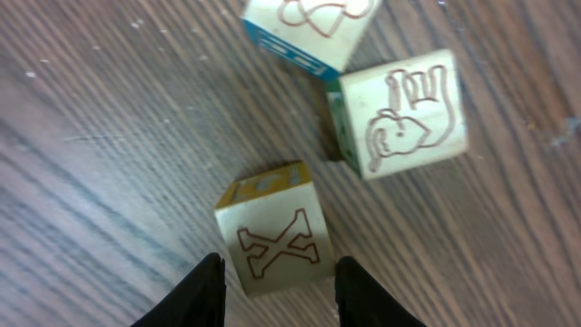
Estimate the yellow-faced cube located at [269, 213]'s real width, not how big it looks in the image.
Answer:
Just about 0.030 m.
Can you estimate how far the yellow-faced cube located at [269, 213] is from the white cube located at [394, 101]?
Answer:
About 0.047 m, straight-line.
